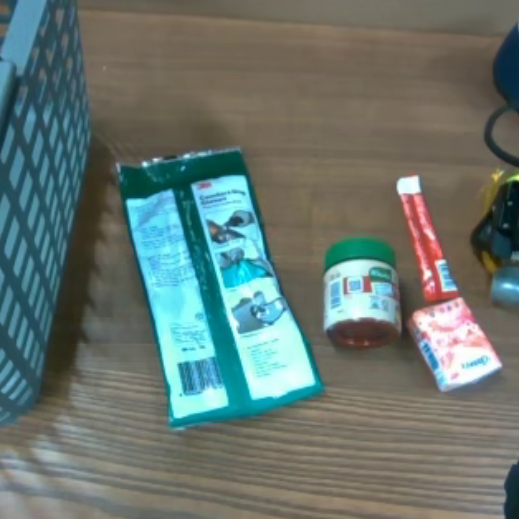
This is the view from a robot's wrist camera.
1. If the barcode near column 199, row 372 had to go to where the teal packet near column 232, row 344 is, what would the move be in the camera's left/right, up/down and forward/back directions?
29 millimetres right, 24 millimetres up and 13 millimetres forward.
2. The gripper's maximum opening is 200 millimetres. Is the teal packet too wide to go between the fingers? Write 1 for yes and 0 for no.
0
